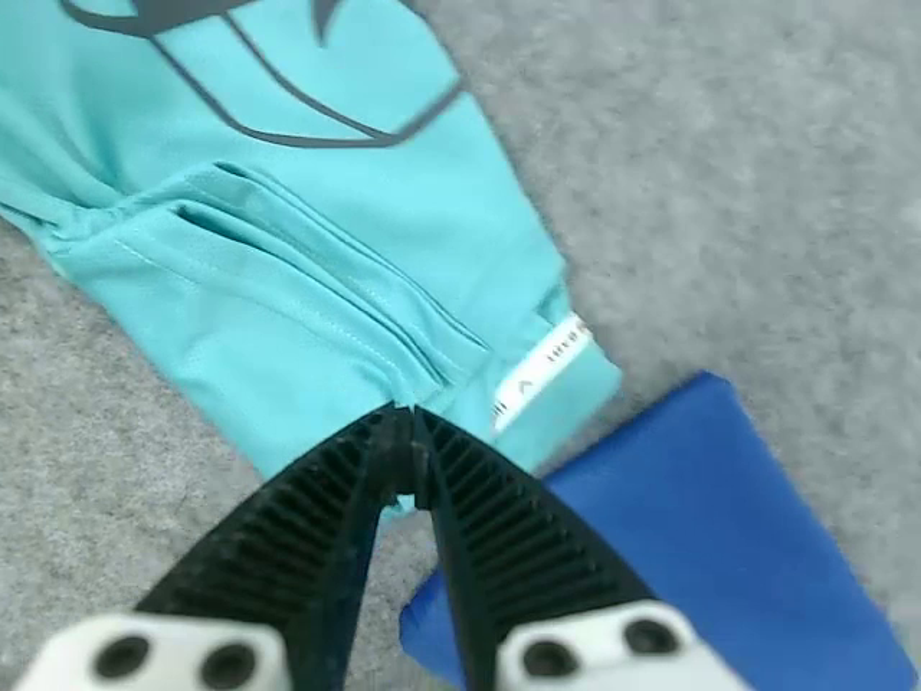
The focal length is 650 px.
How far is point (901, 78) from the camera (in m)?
0.227
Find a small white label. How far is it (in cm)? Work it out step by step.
Location: (546, 359)
Endpoints: (492, 415), (584, 323)
Apparent span = sqrt((584 - 492)^2 + (415 - 323)^2) = 130 px
Physical span: about 4.2 cm
Distance = focal length * physical span / apparent span = 650 * 4.2 / 130 = 21.0 cm
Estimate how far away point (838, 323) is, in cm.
25.3
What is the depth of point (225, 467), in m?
0.237
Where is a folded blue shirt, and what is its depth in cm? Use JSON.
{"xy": [721, 546], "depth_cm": 25.8}
